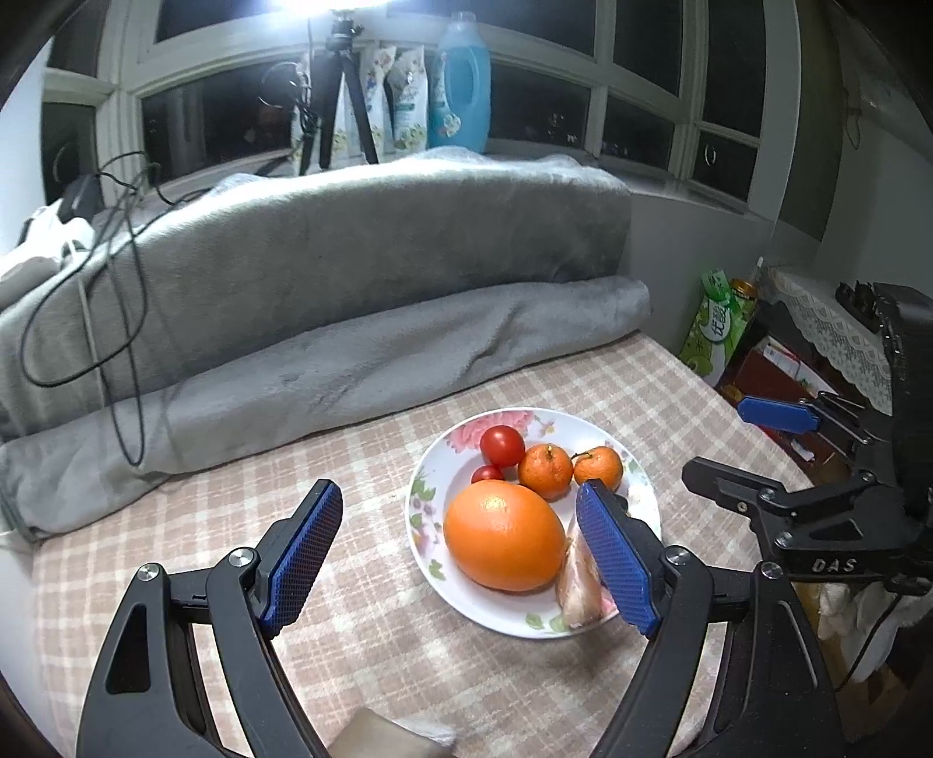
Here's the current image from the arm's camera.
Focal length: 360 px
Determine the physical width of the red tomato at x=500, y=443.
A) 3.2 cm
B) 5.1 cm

A)

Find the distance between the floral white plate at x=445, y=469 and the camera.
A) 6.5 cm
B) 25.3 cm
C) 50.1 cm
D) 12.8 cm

B)

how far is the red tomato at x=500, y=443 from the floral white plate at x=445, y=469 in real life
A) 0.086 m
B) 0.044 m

B)

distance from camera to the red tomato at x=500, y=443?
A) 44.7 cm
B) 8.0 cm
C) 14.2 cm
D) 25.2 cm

D)

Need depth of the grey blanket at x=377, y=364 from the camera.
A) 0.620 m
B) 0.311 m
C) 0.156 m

B)

